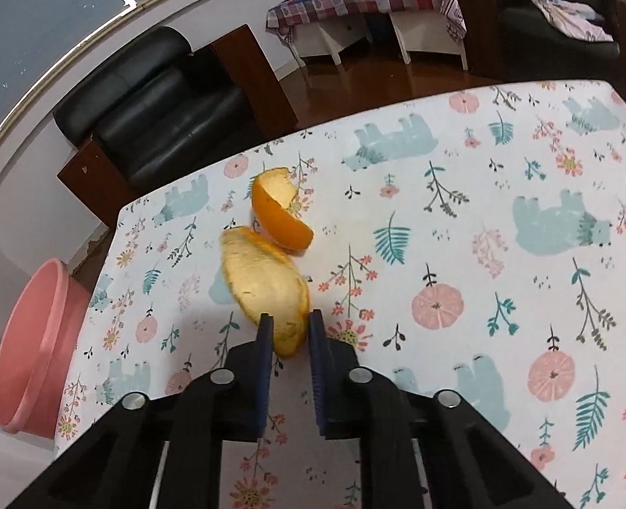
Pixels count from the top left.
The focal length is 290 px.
From the lens, the table @ (524, 170) is about 0.130 m away.
From the viewpoint of this photo, the point at (134, 155) is 0.947 m away.
In this photo, of the point at (461, 142) and the point at (502, 423), the more distant one is the point at (461, 142).
In this image, the depth of the point at (375, 119) is roughly 0.188 m.
Measured in 3D, the distance from the point at (375, 119) to the table @ (524, 170) is 0.108 m.
In camera coordinates, the point at (265, 451) has a depth of 0.104 m.
